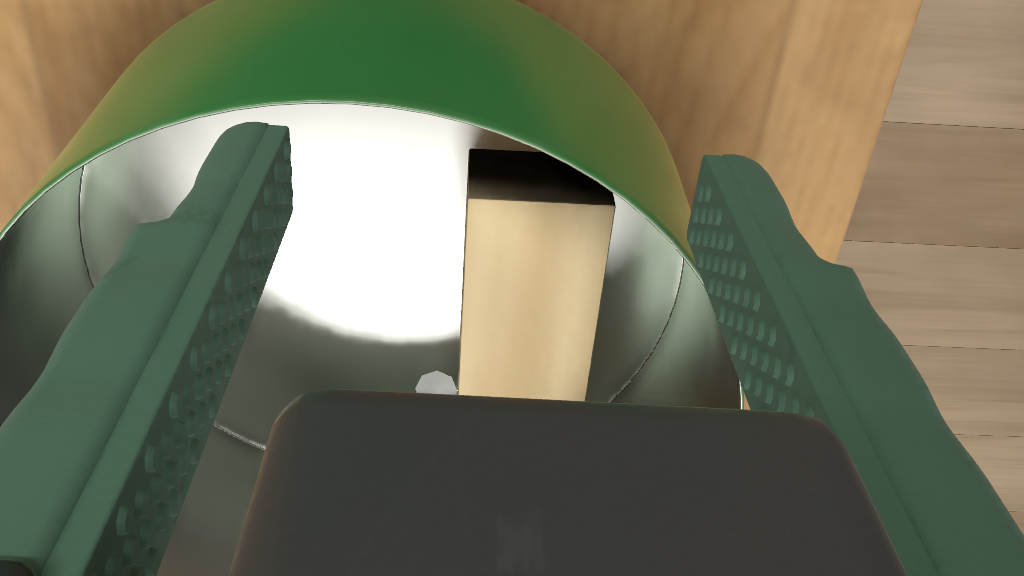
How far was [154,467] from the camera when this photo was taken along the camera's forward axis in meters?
0.094

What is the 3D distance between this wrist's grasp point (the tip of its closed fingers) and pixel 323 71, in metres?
0.052

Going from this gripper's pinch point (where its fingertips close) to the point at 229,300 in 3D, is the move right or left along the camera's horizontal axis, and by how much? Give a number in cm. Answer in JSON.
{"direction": "left", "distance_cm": 3.4}

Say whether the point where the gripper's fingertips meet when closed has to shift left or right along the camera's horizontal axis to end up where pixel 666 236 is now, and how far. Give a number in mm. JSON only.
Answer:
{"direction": "right", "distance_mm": 37}

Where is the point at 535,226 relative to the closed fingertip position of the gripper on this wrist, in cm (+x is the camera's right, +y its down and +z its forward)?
(1.0, 0.2, 9.6)

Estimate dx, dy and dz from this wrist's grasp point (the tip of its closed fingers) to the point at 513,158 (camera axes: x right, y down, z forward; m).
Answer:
(0.003, -0.019, 0.110)

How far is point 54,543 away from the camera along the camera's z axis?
8.0 cm

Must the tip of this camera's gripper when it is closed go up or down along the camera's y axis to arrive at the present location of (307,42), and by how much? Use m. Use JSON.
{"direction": "up", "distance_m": 0.036}

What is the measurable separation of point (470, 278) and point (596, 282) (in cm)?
3.7

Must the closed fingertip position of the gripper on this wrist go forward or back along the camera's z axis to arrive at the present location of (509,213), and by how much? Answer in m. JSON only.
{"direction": "forward", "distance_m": 0.093}

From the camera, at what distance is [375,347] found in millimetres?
326

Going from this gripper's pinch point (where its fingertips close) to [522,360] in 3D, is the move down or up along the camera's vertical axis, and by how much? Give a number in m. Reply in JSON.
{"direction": "down", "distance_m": 0.041}

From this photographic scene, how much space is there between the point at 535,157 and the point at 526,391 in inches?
2.94

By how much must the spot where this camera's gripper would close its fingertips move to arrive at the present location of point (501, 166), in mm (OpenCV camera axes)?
(0, -17, 106)

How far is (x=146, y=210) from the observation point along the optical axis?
0.292 metres

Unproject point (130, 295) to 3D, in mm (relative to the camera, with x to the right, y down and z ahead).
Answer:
(-45, 1, 112)

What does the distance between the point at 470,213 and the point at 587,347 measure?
60 mm

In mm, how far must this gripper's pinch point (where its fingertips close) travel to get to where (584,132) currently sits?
50

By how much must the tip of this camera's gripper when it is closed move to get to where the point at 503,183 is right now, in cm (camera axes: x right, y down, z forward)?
(0.1, -1.1, 9.8)

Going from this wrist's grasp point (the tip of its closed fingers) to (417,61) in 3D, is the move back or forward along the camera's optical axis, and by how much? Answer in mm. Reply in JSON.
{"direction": "forward", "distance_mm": 37}
